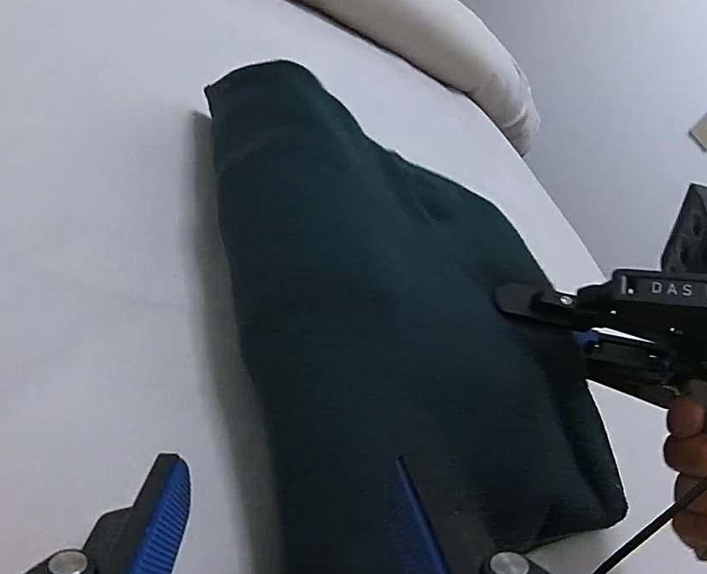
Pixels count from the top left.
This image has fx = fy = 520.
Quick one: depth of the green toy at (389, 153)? not visible
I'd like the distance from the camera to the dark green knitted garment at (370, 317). 8.5 inches
